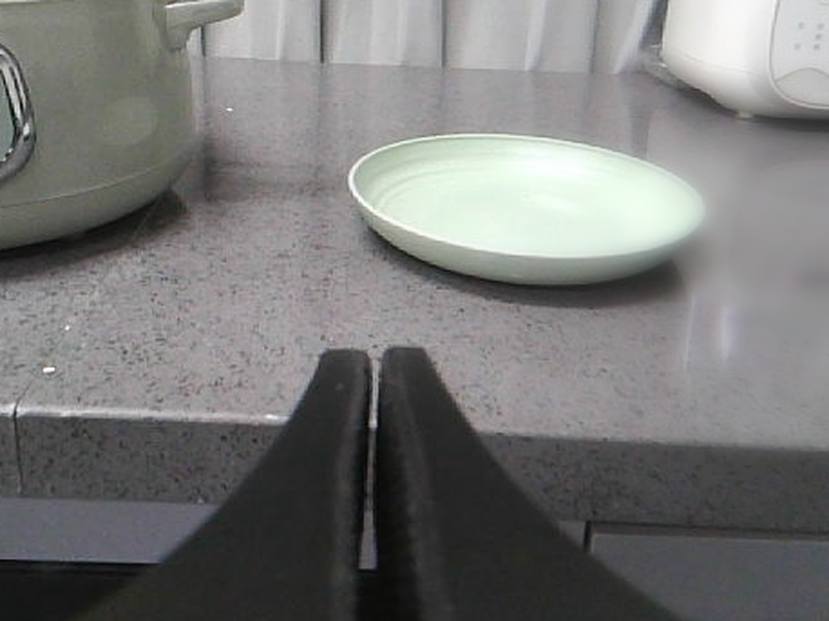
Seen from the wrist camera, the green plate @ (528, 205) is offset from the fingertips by 3.7 in right.
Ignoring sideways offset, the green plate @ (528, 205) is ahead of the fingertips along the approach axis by 15.4 in.
